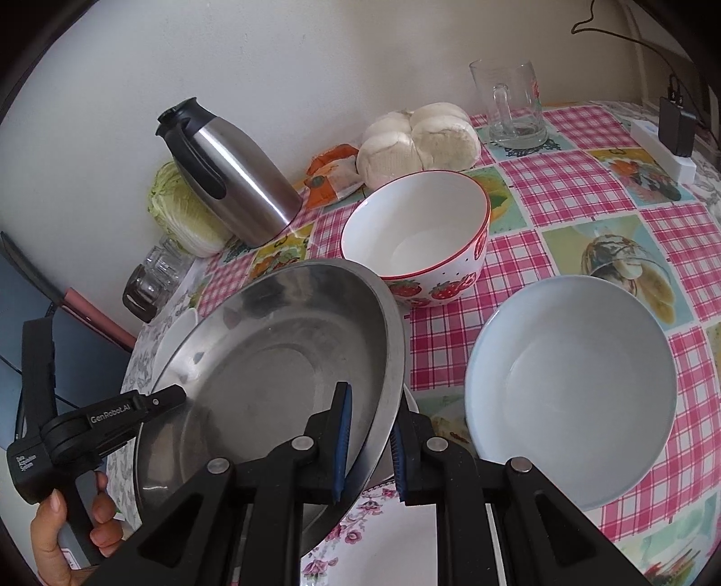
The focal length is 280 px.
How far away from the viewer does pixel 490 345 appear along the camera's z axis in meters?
0.130

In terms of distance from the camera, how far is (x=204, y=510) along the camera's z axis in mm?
47

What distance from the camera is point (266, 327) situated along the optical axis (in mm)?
215

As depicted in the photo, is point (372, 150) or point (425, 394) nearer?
point (425, 394)

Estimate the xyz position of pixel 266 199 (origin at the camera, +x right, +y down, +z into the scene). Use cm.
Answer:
(-14.9, -17.7, 37.2)

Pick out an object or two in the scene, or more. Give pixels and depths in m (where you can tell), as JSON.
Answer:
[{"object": "pale blue bowl", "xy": [572, 388], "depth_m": 0.117}, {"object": "glass mug", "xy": [514, 104]}, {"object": "strawberry-patterned bowl", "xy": [419, 244], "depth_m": 0.247}, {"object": "power strip", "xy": [663, 149]}, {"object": "floral plate", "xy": [383, 541], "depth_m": 0.132}, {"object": "orange packet", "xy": [334, 176], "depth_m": 0.336}]

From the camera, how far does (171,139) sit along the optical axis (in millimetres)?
224

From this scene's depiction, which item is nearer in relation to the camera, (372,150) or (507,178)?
(507,178)

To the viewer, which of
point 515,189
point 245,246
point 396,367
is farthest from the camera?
point 245,246

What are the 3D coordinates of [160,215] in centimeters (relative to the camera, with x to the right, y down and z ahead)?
(-36.3, -18.1, 36.7)

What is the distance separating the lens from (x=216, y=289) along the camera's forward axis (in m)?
0.412

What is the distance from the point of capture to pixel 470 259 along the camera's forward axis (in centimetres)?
16.1

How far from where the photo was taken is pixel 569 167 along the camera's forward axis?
208mm

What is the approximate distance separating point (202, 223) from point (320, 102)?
30.7cm

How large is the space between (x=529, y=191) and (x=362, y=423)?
0.257m

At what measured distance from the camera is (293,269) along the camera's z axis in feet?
0.656

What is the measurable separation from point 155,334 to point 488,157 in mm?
706

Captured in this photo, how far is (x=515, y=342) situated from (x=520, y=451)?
5.9 centimetres
